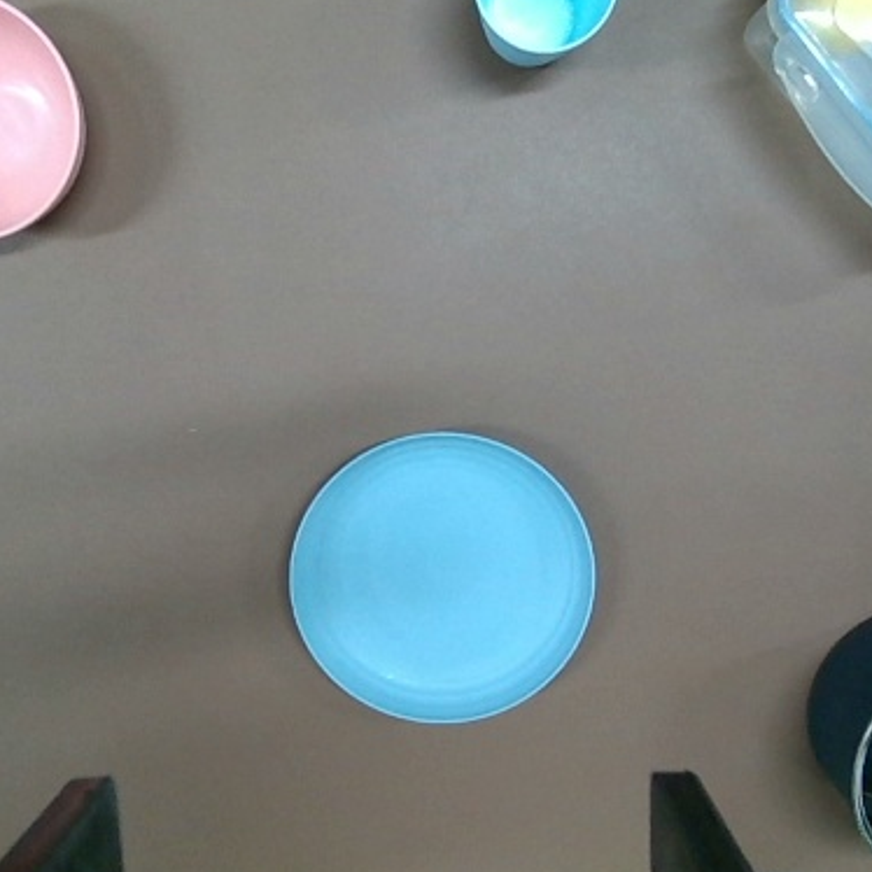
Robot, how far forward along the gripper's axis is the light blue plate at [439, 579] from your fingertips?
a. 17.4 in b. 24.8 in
a.
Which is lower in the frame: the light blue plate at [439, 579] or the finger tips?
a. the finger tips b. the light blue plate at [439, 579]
a.
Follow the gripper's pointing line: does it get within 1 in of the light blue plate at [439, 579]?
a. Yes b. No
b.
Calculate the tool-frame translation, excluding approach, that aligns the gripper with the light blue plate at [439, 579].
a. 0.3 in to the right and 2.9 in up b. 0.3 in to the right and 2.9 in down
b.
